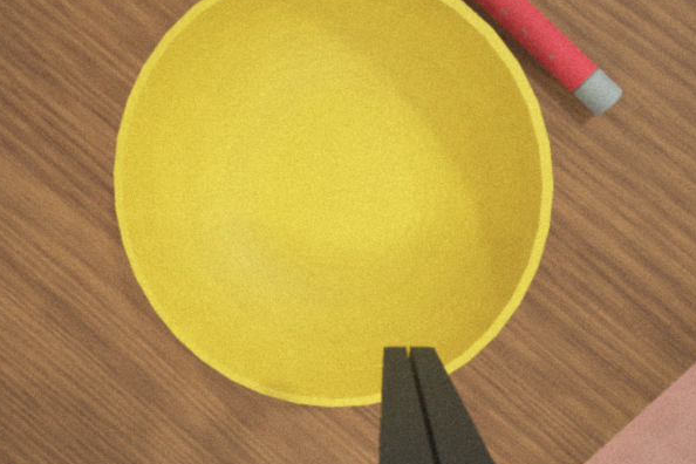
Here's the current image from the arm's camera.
Move the jaws to point at the marker: how far each way (centimeters)? -> right 5.8 centimetres, then up 5.0 centimetres
Point [615, 65] — how much sideways and how much up or down to line up (centimeters)? -> right 9.0 centimetres, then up 4.0 centimetres
The marker: still ahead of the fingertips after they advance 20 centimetres in the direction they face? -> no
Which horizontal and vertical shift centers the end effector on point [368, 370] (centimeters)? -> left 0.2 centimetres, then down 6.1 centimetres
how far left-right is the bowl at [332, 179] relative to the hand
Give it in centimeters. -> left 1.5 centimetres
